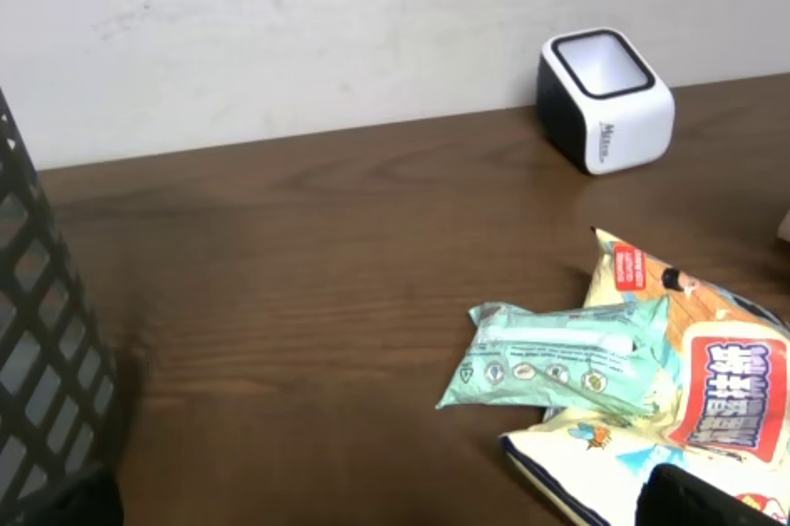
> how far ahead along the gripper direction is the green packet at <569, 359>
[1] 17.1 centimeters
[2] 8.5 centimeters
1
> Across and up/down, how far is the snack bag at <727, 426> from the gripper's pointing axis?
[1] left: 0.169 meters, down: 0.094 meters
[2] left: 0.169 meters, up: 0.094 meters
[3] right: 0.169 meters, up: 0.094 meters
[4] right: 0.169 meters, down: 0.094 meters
4
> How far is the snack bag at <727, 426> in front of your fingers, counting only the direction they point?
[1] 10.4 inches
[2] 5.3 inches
2
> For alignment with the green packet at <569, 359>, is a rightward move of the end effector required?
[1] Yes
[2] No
1
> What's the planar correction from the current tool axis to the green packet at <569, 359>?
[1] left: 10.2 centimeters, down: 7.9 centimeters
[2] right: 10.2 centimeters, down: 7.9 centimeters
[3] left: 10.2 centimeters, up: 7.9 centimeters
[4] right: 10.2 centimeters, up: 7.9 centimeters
2
